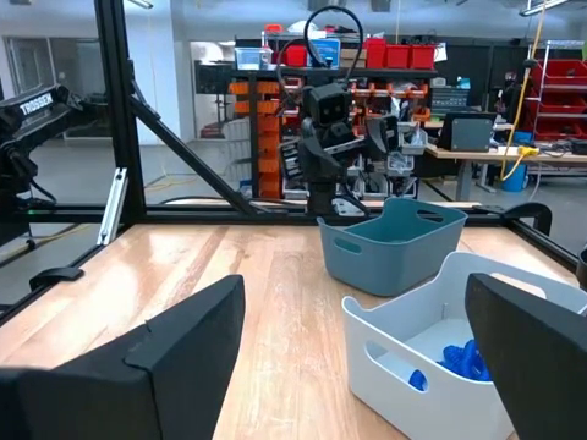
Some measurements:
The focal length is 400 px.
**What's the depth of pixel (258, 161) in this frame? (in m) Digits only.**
2.770

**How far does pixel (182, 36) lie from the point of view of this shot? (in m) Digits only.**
4.635

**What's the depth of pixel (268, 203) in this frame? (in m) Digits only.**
0.852

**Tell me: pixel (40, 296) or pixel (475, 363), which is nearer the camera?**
pixel (475, 363)

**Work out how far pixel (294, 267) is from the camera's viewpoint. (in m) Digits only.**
0.575

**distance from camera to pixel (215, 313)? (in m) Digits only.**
0.084

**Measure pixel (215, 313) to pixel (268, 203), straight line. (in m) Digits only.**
0.772

